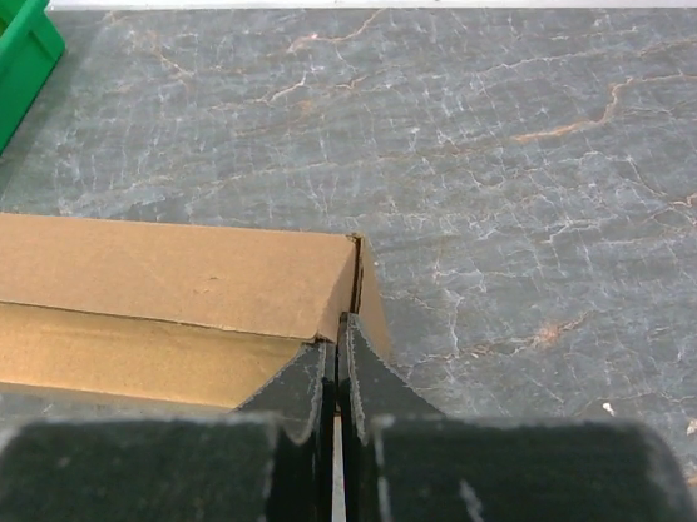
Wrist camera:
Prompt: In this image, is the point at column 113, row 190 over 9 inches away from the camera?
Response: Yes

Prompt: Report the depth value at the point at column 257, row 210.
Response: Roughly 15.7 inches

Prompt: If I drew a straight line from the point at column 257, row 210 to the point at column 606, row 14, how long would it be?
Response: Roughly 14.7 inches

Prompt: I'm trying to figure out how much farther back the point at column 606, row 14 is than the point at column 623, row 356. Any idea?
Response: Roughly 5.7 inches

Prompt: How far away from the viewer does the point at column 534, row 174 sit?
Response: Roughly 15.2 inches

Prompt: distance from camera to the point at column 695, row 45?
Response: Roughly 16.9 inches

